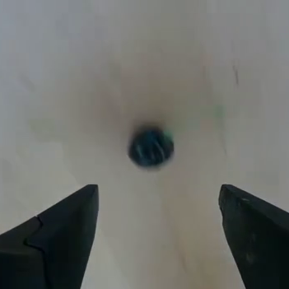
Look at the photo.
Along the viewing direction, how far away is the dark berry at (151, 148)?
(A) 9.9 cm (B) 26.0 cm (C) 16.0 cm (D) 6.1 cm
(C) 16.0 cm

